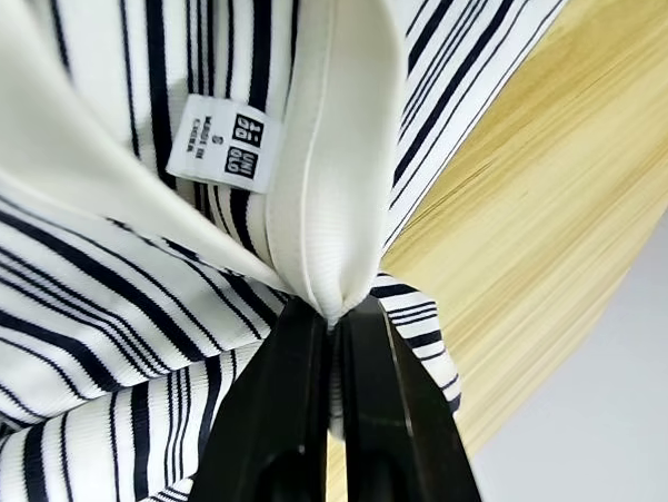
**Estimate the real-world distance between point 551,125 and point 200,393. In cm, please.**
About 20.2 cm.

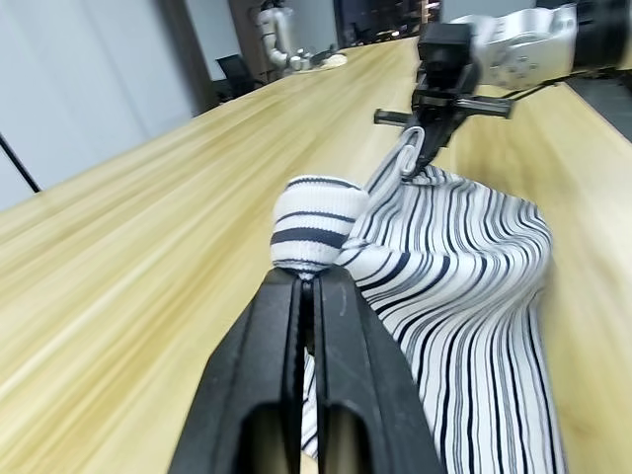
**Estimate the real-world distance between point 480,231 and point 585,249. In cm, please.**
About 11.3 cm.

